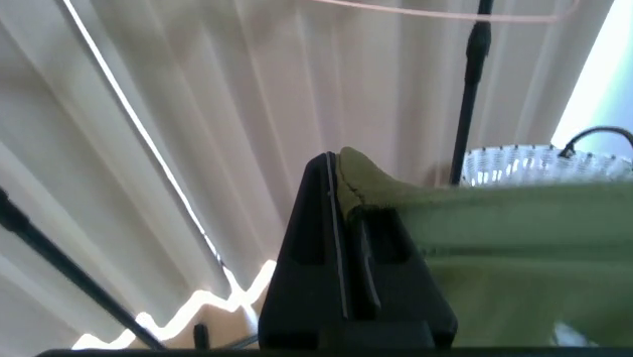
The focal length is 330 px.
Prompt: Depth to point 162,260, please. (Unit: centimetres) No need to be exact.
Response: about 89 cm

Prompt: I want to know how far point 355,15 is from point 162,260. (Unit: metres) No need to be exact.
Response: about 0.78 m

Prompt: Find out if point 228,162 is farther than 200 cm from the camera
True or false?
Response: false

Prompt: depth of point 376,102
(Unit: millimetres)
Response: about 835 mm

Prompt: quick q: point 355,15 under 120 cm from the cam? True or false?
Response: true

